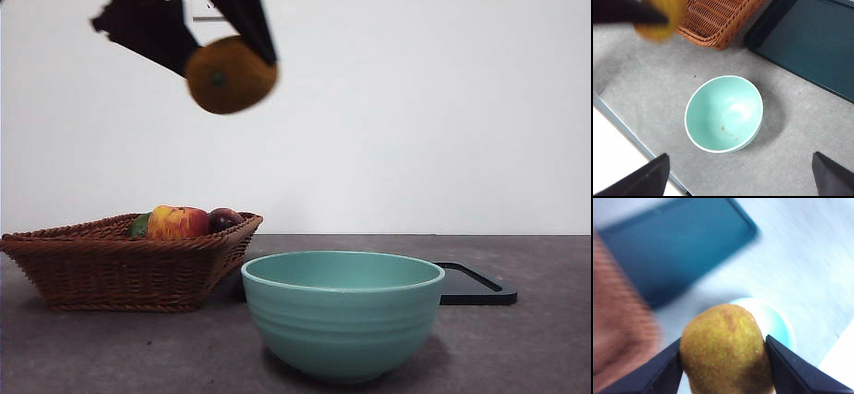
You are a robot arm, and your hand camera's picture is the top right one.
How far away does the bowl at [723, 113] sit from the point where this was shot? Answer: Roughly 16.2 inches
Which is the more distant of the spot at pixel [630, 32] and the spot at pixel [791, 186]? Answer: The spot at pixel [630, 32]
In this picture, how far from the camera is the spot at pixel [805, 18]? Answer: Roughly 17.2 inches
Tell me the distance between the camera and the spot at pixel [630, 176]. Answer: Roughly 3.9 inches
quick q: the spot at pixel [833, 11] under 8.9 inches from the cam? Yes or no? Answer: No
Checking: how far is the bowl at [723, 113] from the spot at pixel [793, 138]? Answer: Roughly 4.7 inches
